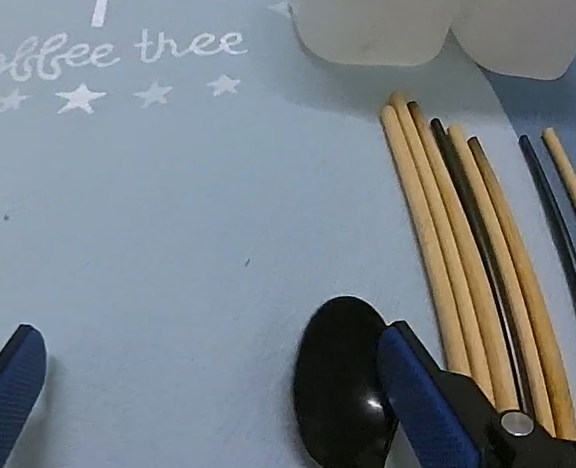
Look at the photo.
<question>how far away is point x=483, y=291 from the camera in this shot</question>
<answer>13.6 cm.</answer>
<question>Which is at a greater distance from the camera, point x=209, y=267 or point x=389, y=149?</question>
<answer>Point x=389, y=149.</answer>
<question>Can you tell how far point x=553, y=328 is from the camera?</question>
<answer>13.3 cm.</answer>
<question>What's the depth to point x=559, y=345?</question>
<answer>13.4 cm.</answer>
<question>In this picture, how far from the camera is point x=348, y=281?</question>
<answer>13.8 cm.</answer>
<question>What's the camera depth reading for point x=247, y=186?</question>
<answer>15.0 cm.</answer>
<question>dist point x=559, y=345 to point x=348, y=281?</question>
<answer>7.6 cm.</answer>
